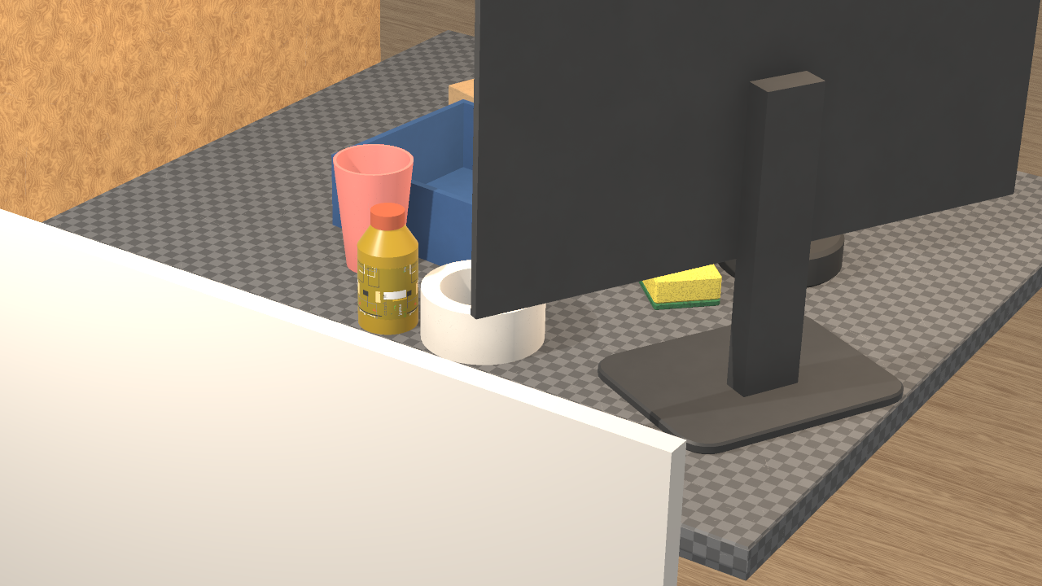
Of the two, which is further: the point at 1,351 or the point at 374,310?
the point at 374,310

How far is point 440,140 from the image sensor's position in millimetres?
2174

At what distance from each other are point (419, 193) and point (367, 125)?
0.340 m

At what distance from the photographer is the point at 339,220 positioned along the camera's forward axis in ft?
6.831

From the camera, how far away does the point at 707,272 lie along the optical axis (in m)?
1.946

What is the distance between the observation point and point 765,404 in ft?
5.811

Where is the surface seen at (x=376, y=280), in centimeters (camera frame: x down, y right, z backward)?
(-1.1, -12.5, -186.5)

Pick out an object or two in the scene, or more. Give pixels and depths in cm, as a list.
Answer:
- bottle (387, 273): 186.1 cm

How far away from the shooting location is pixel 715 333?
1883mm

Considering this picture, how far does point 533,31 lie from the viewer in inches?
61.54

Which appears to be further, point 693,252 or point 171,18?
point 171,18

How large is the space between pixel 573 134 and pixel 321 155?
2.210 ft

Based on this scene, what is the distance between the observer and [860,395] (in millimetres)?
1788

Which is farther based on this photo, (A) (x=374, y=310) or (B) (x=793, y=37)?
(A) (x=374, y=310)

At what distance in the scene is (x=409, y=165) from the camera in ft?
6.424

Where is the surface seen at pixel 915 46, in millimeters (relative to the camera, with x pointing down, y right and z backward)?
(-201, 321, -1754)

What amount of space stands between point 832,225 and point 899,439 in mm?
1541

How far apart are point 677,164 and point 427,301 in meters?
0.282
